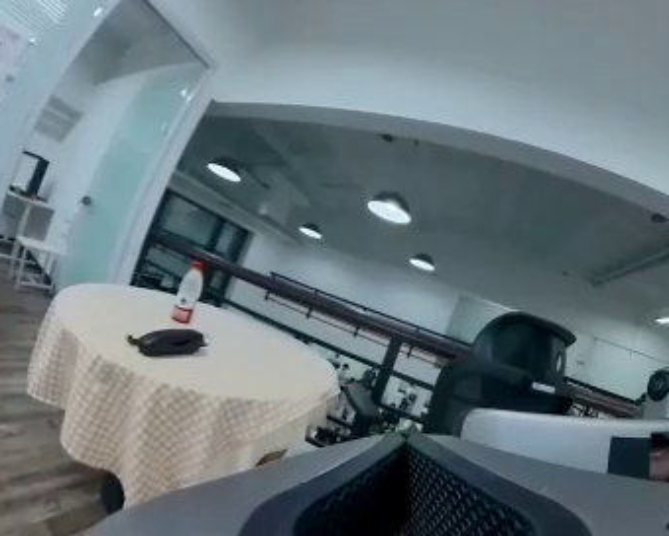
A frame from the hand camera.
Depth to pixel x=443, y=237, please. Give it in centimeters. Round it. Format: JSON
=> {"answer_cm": 616}
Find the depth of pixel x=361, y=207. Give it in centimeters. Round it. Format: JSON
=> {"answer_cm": 674}
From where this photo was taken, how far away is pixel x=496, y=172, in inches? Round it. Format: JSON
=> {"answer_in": 142}
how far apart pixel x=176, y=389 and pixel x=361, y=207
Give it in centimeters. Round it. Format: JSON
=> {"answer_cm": 644}
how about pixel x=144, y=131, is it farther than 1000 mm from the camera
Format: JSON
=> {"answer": true}
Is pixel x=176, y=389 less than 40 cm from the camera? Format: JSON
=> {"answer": false}
